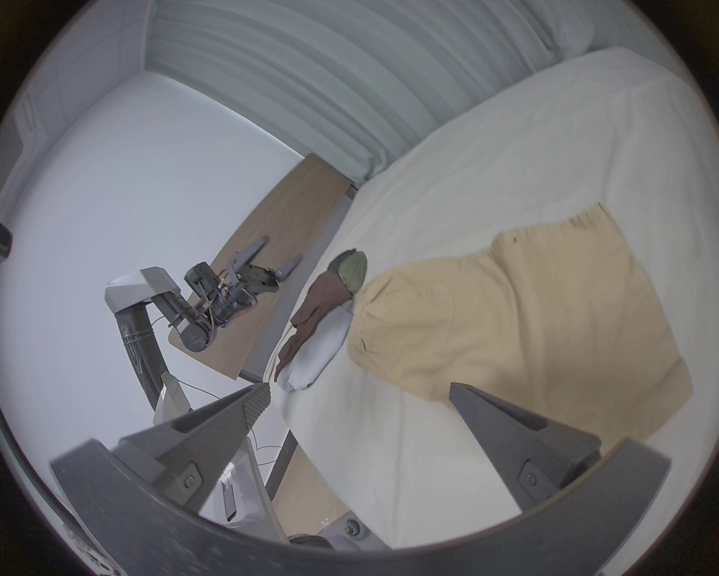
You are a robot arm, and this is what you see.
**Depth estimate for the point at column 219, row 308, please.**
About 12.5 inches.

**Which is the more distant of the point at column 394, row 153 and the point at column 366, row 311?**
The point at column 394, row 153.

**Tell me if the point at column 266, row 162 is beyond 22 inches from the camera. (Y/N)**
Y.

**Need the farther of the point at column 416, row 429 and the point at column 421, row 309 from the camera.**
The point at column 421, row 309.

